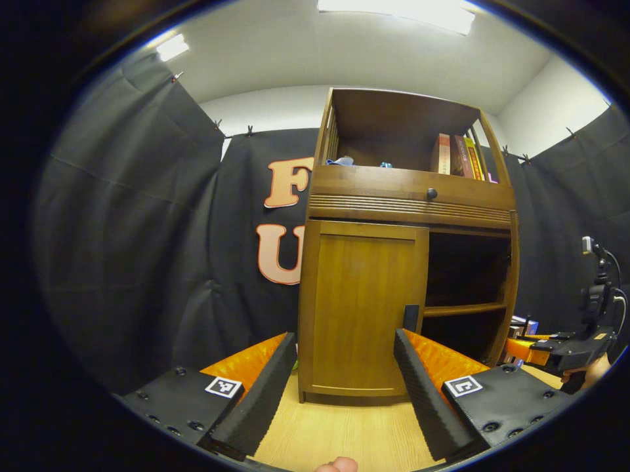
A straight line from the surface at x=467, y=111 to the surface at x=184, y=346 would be 1.678 m long.
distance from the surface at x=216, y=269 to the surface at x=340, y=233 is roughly 0.818 m
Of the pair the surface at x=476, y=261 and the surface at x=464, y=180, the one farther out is the surface at x=476, y=261.
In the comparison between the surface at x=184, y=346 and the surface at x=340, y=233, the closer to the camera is the surface at x=340, y=233.
